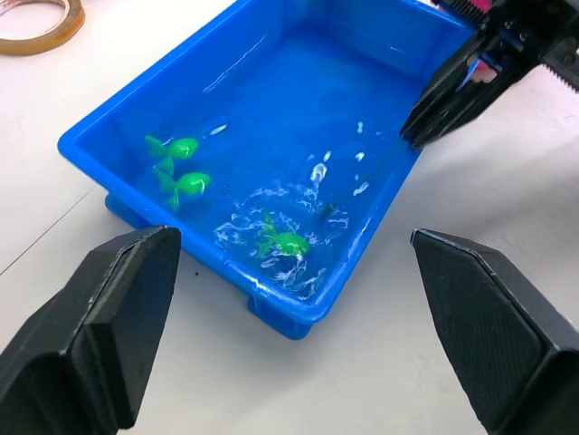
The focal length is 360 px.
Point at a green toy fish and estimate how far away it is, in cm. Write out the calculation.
Pixel: (292, 245)
Endpoints: (265, 235), (308, 243)
Size in the image = √((308 − 265)² + (243 − 235)²) = 44 px
Real size ≈ 3.0 cm
Distance from the camera = focal length × real size ÷ size in the image = 360 × 3.0 ÷ 44 = 24.5 cm
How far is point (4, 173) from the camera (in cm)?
28.0
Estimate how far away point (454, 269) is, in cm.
7.8
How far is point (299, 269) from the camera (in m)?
0.235
